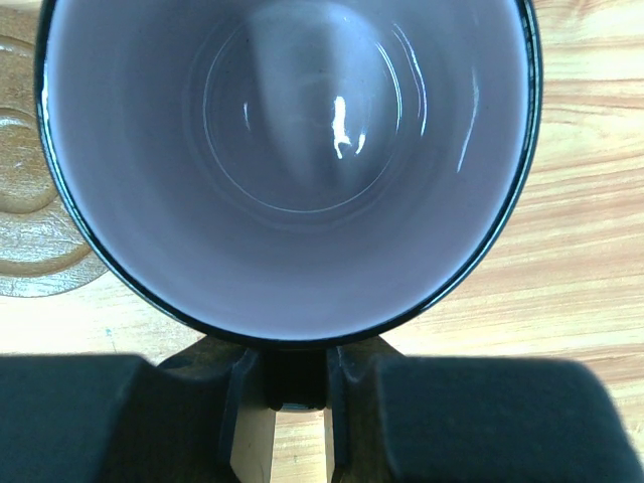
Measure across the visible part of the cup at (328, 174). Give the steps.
Actual span ~ 8.6 cm
Endpoints: (53, 174), (526, 174)
Apparent span = 526 - 53 = 473 px
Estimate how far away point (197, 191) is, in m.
0.107
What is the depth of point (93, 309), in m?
0.174
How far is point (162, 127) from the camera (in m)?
0.100
